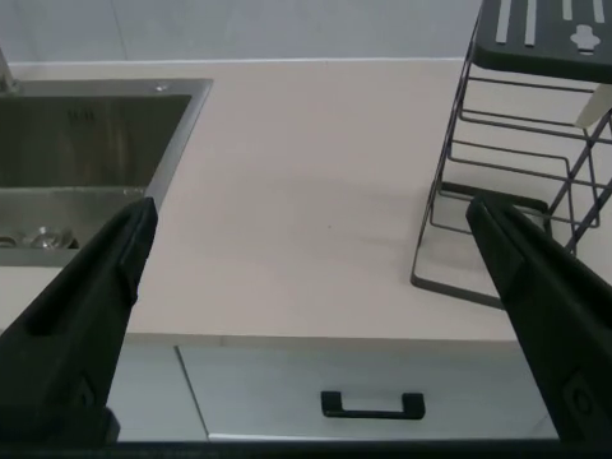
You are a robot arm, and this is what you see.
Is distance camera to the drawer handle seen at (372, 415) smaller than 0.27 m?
no

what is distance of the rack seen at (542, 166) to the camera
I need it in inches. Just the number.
20.3

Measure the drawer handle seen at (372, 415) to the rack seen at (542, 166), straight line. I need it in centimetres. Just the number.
35.4

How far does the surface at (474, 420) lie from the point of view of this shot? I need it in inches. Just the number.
18.1

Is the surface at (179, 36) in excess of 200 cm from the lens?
no

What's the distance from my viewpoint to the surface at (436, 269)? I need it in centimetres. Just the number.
38.5

